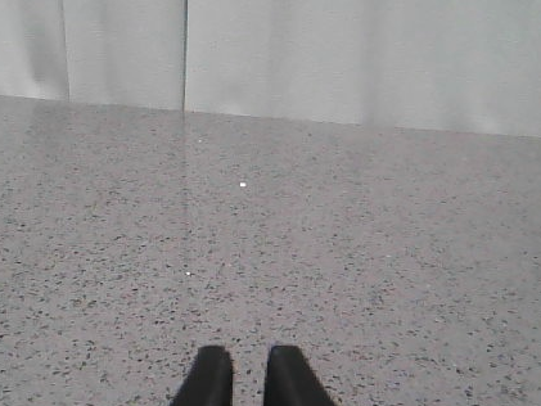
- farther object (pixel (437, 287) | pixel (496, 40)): Pixel (496, 40)
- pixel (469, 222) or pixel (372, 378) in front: Pixel (372, 378)
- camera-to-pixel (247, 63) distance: 606 mm
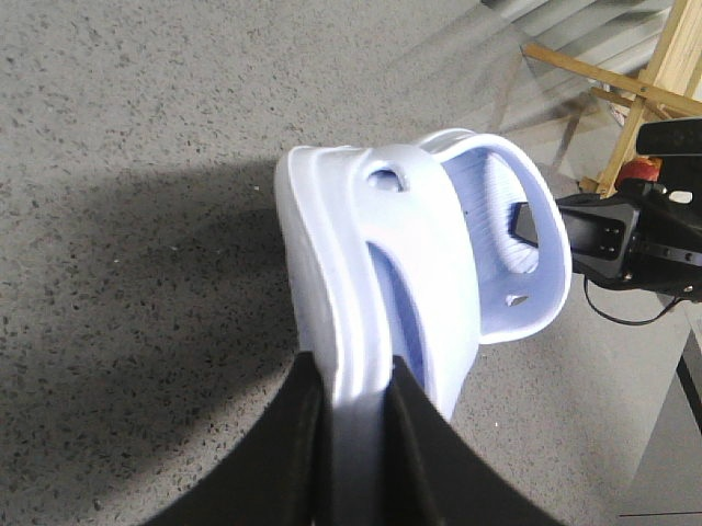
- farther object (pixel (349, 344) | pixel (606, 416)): Pixel (606, 416)
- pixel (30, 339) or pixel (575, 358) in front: Pixel (30, 339)
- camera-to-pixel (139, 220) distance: 231 mm
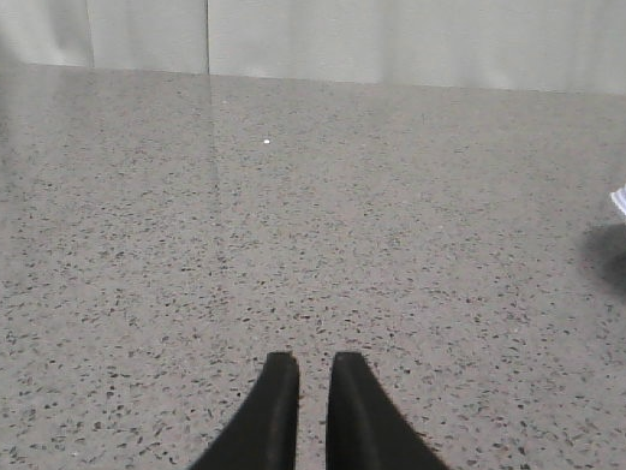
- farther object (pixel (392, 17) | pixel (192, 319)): Pixel (392, 17)
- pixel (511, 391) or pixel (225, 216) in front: Pixel (511, 391)
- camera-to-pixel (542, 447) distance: 195 mm
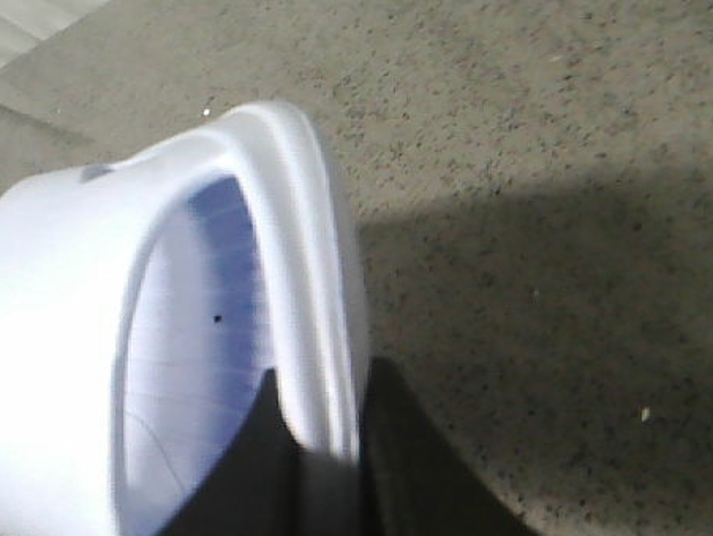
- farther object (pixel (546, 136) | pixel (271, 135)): Pixel (546, 136)
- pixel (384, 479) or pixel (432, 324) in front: Pixel (384, 479)
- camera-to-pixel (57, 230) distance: 132 mm
